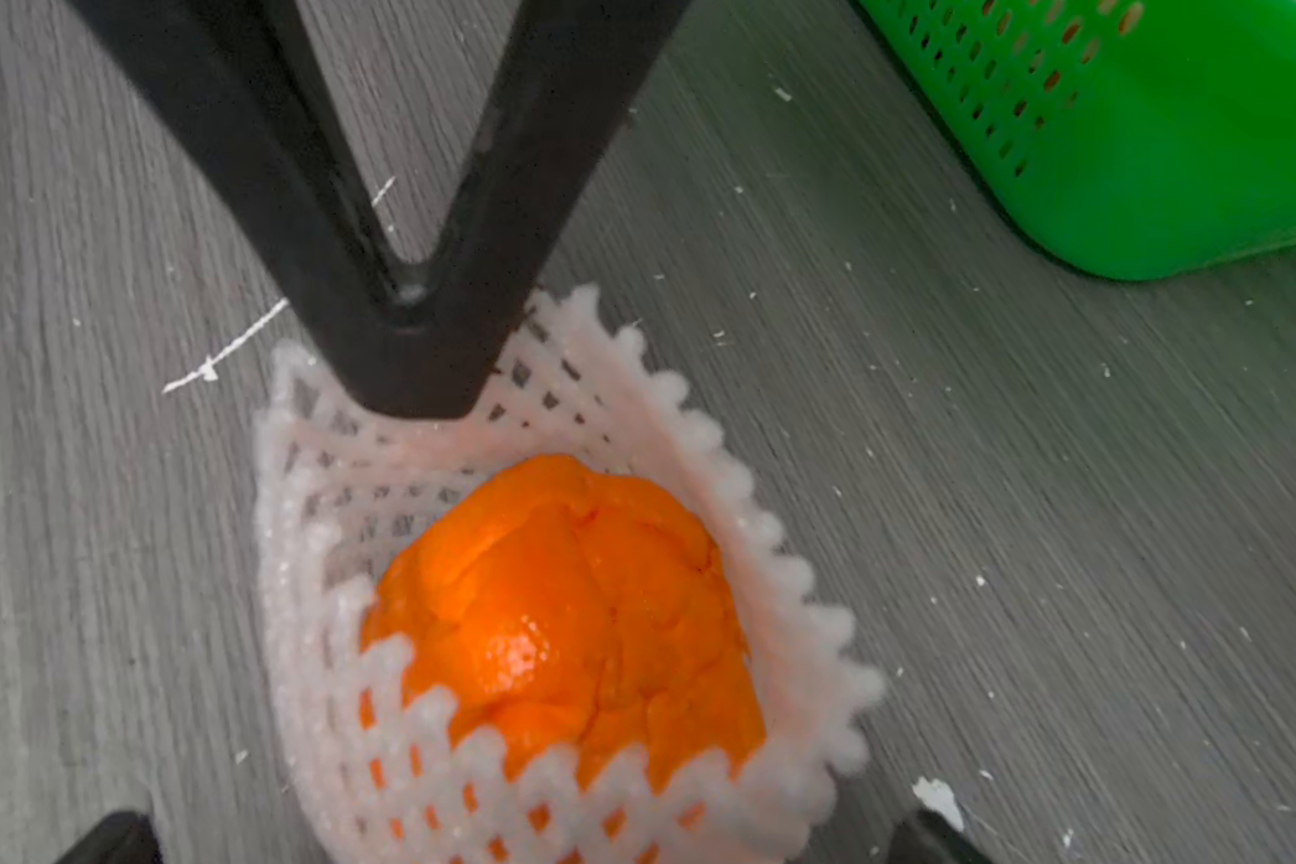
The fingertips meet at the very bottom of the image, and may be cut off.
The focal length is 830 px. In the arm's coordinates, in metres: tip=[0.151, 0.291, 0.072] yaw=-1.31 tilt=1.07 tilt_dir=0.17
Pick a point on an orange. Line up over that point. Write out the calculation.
Orange: pixel (561, 603)
Going straight down, the gripper lands at: (541, 848)
Gap right in the picture ≈ 0.003 m
Gap up in the picture ≈ 0.027 m
Picture right, in the arm's axes = (cos(yaw), sin(yaw)) = (cos(-1.31), sin(-1.31)) = (0.258, -0.966)
Picture up, in the arm's axes = (-sin(yaw), cos(yaw)) = (0.966, 0.258)
Move = gap right * picture right + gap up * picture up = 0.003 * (0.258, -0.966) + 0.027 * (0.966, 0.258) = (0.027, 0.004) m
New position = tip + move = (0.151, 0.291) + (0.027, 0.004) = (0.178, 0.295) m
Length of the move = sqrt(0.027^2 + 0.004^2) = 0.027 m
Already lined up (within 0.02 m)? 0.027 >= 0.02, so no
